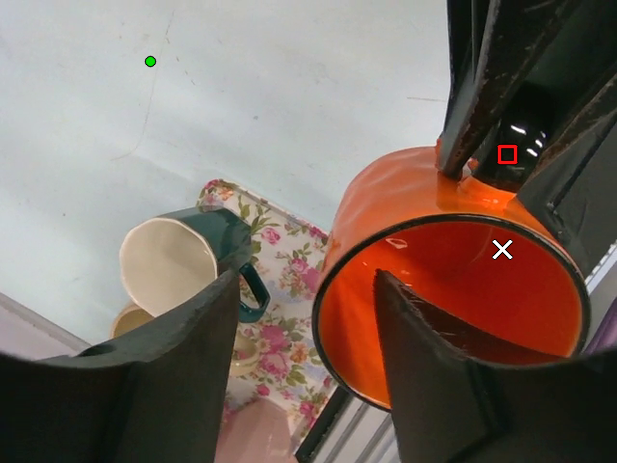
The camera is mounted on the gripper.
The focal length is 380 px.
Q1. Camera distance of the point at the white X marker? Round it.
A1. Looks like 6 inches.

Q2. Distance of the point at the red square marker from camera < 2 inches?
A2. no

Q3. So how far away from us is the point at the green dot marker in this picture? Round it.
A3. Estimated at 14 inches.

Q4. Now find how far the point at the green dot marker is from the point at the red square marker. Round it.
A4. Best guess: 15 inches.

